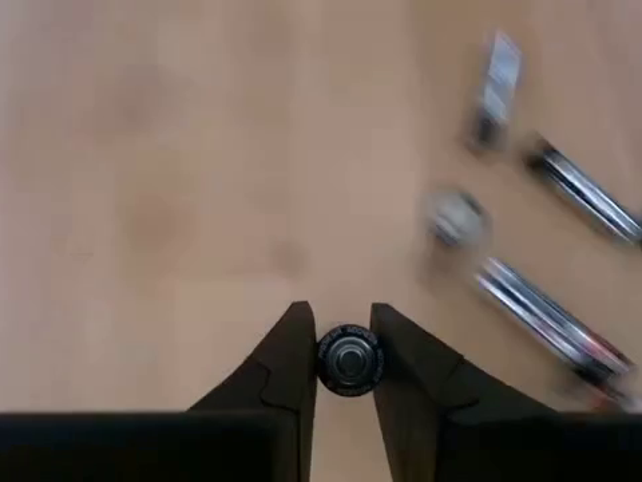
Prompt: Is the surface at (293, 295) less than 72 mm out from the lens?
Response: No.

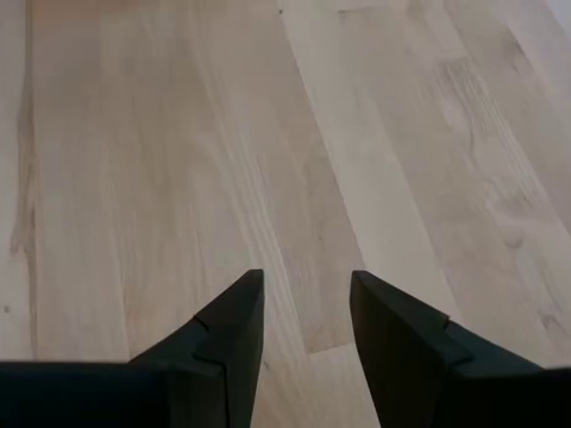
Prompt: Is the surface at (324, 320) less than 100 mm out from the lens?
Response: No.

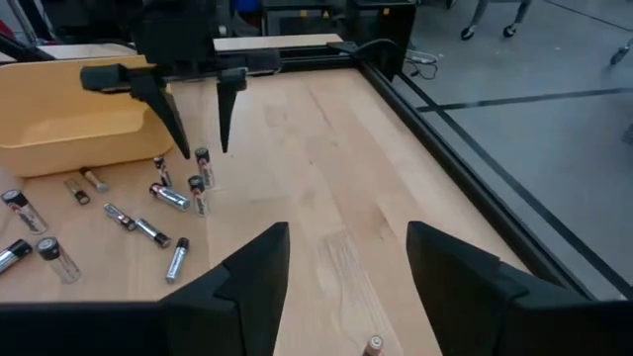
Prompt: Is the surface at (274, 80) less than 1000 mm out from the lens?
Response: Yes.

